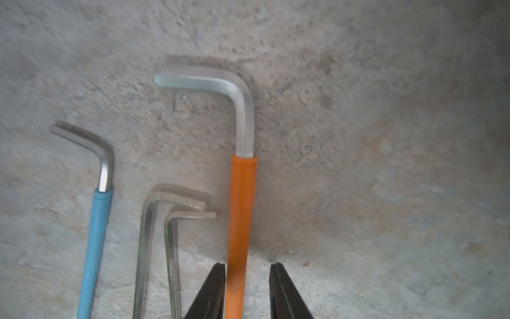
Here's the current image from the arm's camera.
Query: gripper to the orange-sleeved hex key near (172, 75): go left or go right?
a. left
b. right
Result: a
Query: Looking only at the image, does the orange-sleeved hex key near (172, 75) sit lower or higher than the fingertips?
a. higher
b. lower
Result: a
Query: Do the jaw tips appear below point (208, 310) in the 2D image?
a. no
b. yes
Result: a
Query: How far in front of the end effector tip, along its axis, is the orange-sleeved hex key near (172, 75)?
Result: 19 mm
